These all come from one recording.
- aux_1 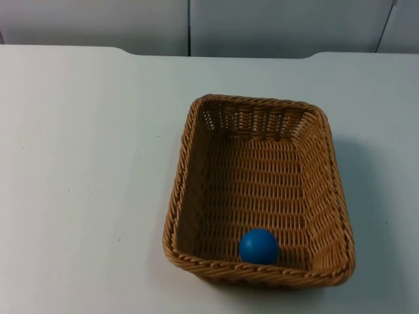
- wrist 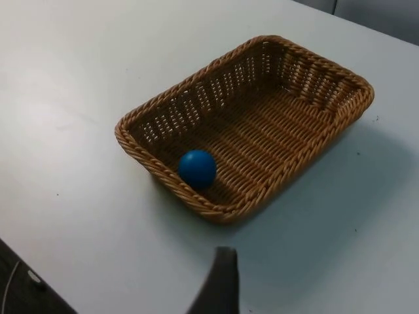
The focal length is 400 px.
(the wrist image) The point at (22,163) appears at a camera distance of 51.5 centimetres.
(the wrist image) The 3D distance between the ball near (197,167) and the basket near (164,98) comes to 11.1 centimetres.
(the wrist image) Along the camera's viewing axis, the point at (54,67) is 65.0 centimetres out.
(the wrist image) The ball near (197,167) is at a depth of 44.9 centimetres.
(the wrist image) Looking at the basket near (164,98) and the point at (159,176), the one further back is the basket near (164,98).
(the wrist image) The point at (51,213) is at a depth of 46.5 centimetres.
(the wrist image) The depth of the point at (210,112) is 56.2 centimetres.
